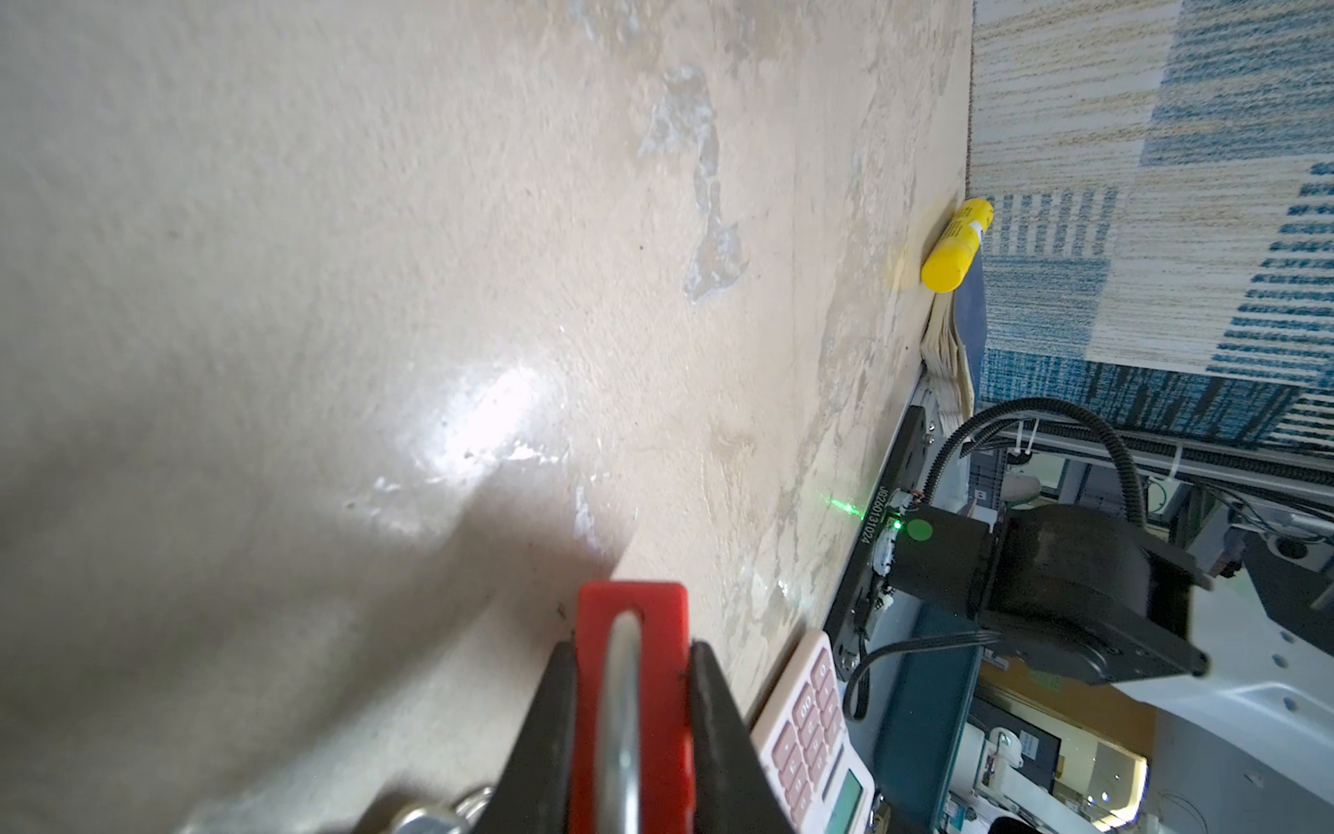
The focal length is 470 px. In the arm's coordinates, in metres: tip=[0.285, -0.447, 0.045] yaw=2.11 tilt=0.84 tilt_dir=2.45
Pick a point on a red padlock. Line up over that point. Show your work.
Red padlock: pixel (664, 650)
Spot straight below the gripper: (545, 605)
Gap right in the image ≈ -0.002 m
Gap up in the image ≈ 0.012 m, ignoring height (the point only appears below the landing spot because of the viewpoint)
Image right, in the arm's axes = (cos(yaw), sin(yaw)) = (cos(2.11), sin(2.11)) = (-0.513, 0.858)
Image up, in the arm's axes = (-sin(yaw), cos(yaw)) = (-0.858, -0.513)
Move = gap right × image right + gap up × image up = -0.002 × (-0.513, 0.858) + 0.012 × (-0.858, -0.513) = (-0.009, -0.008) m
New position = tip + move = (0.285, -0.447) + (-0.009, -0.008) = (0.276, -0.455) m
Distance to move = √((-0.009)² + (-0.008)²) = 0.012 m
Already lined up (within 0.02 m)? 0.012 < 0.02, so yes
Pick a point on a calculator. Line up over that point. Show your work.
Calculator: pixel (803, 728)
Spot straight below the gripper: (545, 605)
Gap right in the image ≈ 0.150 m
Gap up in the image ≈ -0.139 m
Image right, in the arm's axes = (cos(yaw), sin(yaw)) = (cos(2.11), sin(2.11)) = (-0.513, 0.858)
Image up, in the arm's axes = (-sin(yaw), cos(yaw)) = (-0.858, -0.513)
Move = gap right × image right + gap up × image up = 0.150 × (-0.513, 0.858) + (-0.139) × (-0.858, -0.513) = (0.042, 0.200) m
New position = tip + move = (0.285, -0.447) + (0.042, 0.200) = (0.327, -0.247) m
Distance to move = √(0.042² + 0.200²) = 0.204 m
Already lined up (within 0.02 m)? 0.204 ≥ 0.02, so no
